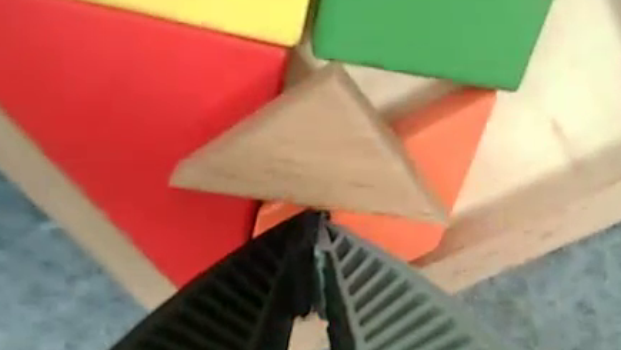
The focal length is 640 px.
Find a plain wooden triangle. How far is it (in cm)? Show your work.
Position in the image: (317, 149)
Edges: (307, 202), (327, 65)
Apparent span = √((327 - 307)² + (202 - 65)²) = 138 px
Actual span ≈ 2.4 cm
Depth = focal length × actual span / apparent span = 640 × 2.4 / 138 = 11.1 cm
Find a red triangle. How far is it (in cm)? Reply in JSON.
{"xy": [117, 92], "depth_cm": 10.8}
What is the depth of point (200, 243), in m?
0.12
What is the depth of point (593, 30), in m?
0.11
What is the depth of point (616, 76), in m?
0.12
